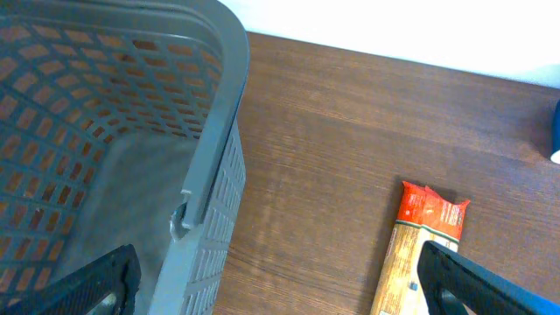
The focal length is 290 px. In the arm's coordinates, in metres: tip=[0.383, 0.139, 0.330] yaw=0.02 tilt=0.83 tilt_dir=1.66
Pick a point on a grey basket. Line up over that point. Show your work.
Grey basket: pixel (123, 70)
Spot straight below the gripper: (297, 267)
Gap right in the image ≈ -0.188 m
Gap up in the image ≈ 0.202 m
Image right, in the arm's axes = (cos(yaw), sin(yaw)) = (cos(0.02), sin(0.02)) = (1.000, 0.020)
Image up, in the arm's axes = (-sin(yaw), cos(yaw)) = (-0.020, 1.000)
Move = gap right · image right + gap up · image up = -0.188 · (1.000, 0.020) + 0.202 · (-0.020, 1.000) = (-0.192, 0.198) m
Goal = tip + move = (0.383, 0.139) + (-0.192, 0.198) = (0.191, 0.337) m
Distance to move = √((-0.192)² + 0.198²) = 0.276 m
Already lined up (within 0.02 m)? 0.276 ≥ 0.02, so no
